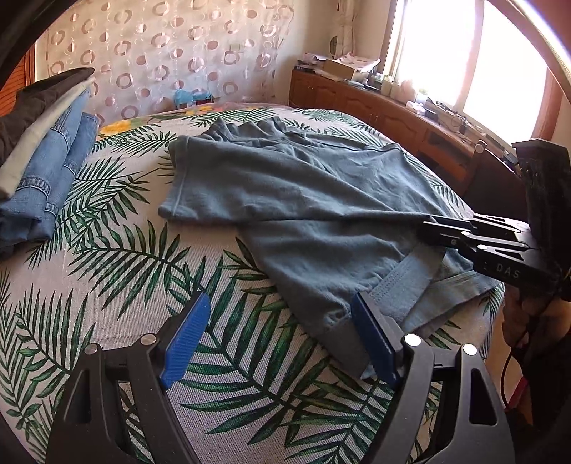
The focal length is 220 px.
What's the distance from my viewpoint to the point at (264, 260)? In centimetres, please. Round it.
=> 14 cm
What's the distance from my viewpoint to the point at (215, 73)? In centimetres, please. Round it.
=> 141 cm
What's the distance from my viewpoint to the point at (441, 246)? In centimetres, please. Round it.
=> 17 cm
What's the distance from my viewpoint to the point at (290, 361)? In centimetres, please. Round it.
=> 11 cm
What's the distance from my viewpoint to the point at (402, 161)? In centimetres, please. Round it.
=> 29 cm
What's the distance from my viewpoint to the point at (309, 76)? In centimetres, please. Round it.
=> 152 cm
